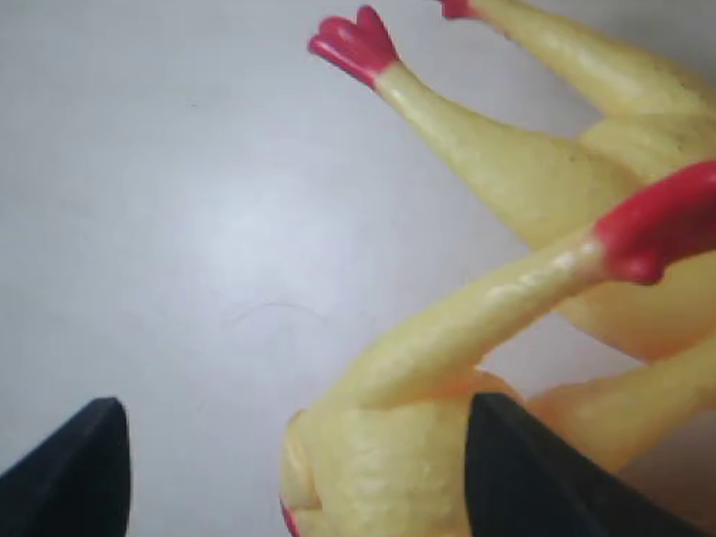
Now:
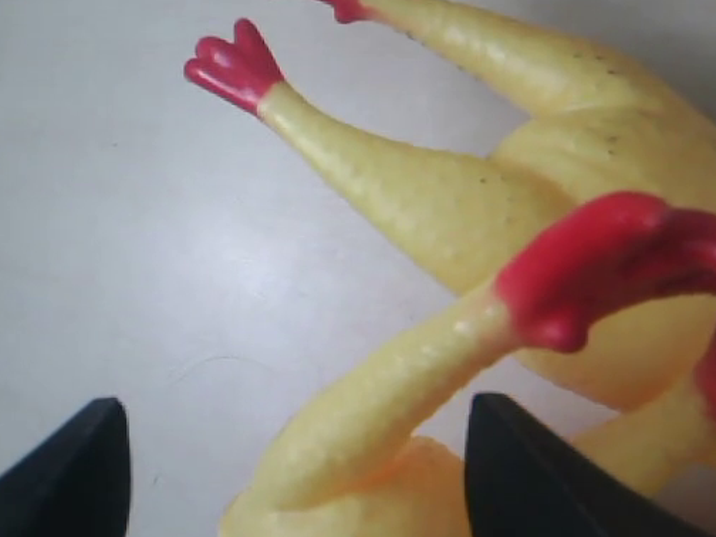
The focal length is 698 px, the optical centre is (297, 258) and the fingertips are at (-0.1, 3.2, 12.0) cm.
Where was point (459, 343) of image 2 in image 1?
[555, 274]
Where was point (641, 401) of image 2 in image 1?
[669, 353]
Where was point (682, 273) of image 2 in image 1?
out of view
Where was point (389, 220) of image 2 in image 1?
[486, 184]
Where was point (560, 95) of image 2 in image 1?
[636, 100]
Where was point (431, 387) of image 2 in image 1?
[520, 310]
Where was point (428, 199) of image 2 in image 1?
[522, 170]
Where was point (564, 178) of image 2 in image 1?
[638, 164]
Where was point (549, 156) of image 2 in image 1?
[626, 146]
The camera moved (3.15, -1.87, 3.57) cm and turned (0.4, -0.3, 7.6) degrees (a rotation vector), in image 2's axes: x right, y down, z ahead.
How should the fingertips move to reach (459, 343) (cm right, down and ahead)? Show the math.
In image 1: (555, 274)
Lens distortion: small
Without the rotation = (555, 274) rotated by (-0.4, 0.3, -7.6) degrees = (559, 244)
Shift in x = 559 - 459 = 100 px
Pixels from centre = 559 - 297 = 262 px
Depth = (focal length · move right - pixels from centre · move ahead) / shift = (698 · 3.15 - 262 · 3.57) / 100 = (2198.7 - 935.34) / 100 = 1263.36 / 100 = 12.6 cm
Right of the camera = (x - centre x) · depth / focal length = (459 - 297) · 12.6 / 698 = 2.9 cm
Down from the camera = (y - centre y) · depth / focal length = (343 - 258) · 12.6 / 698 = 1.5 cm
From the fingertips = (right, down, depth) - fingertips = (2.9, 1.5, 12.6) - (-0.1, 3.2, 12.0) = (3.0, -1.7, 0.6) cm
If I closed now, would that point be between the fingertips? maybe
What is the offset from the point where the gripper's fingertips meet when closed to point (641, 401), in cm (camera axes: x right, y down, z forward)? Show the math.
In image 1: (669, 353)
Lens distortion: small
Without the rotation = (669, 353) rotated by (-0.4, 0.3, -7.6) degrees = (684, 308)
Shift in y = 308 - 401 = -93 px
Pixels from centre = 308 - 258 = 50 px
Depth = (focal length · move down - pixels from centre · move ahead) / shift = (698 · (-1.87) - 50 · 3.57) / (-93) = (-1305.26 - 178.5) / (-93) = -1483.76 / (-93) = 16.0 cm
Right of the camera = (x - centre x) · depth / focal length = (641 - 297) · 16.0 / 698 = 7.9 cm
Down from the camera = (y - centre y) · depth / focal length = (401 - 258) · 16.0 / 698 = 3.3 cm
From the fingertips = (right, down, depth) - fingertips = (7.9, 3.3, 16.0) - (-0.1, 3.2, 12.0) = (8.0, 0.1, 4.0) cm
If I closed now, would that point be between the fingertips? no
